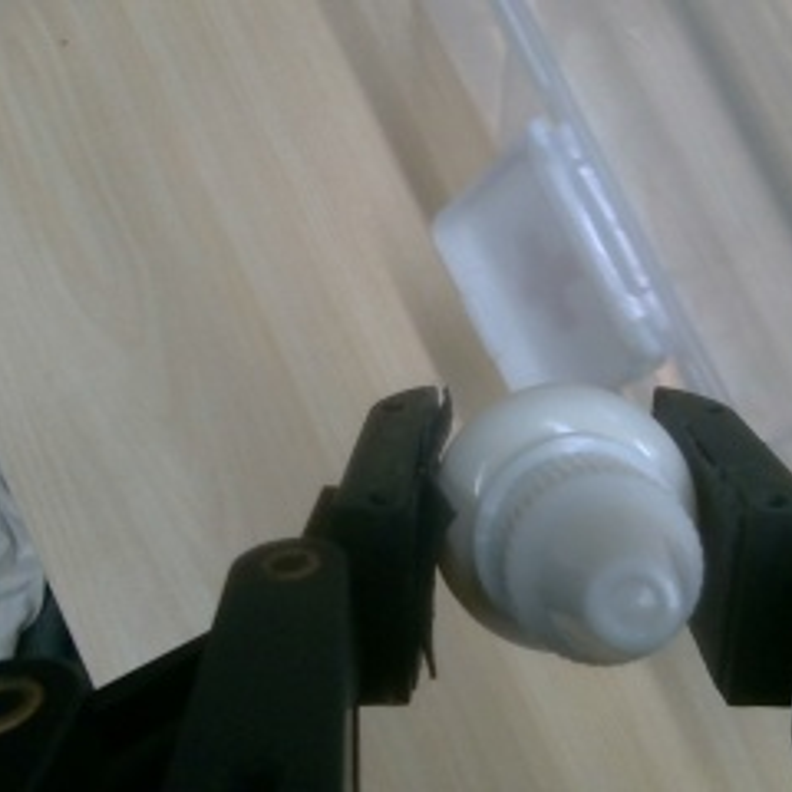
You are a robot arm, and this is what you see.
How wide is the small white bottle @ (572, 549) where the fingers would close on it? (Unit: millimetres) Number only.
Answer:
27
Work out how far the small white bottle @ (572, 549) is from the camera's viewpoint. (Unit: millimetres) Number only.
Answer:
72
